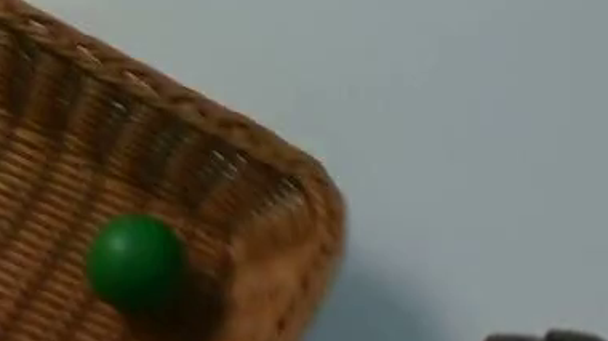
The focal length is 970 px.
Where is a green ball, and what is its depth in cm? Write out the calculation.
Location: (135, 256)
Endpoints: (112, 305), (162, 222)
Span in pixels = √((162 − 112)² + (305 − 222)²) = 97 px
Physical span ≈ 4.2 cm
Depth = focal length × physical span / span in pixels = 970 × 4.2 / 97 = 42.0 cm
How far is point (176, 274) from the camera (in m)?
0.43
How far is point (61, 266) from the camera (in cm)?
44.6
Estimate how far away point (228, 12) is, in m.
0.52
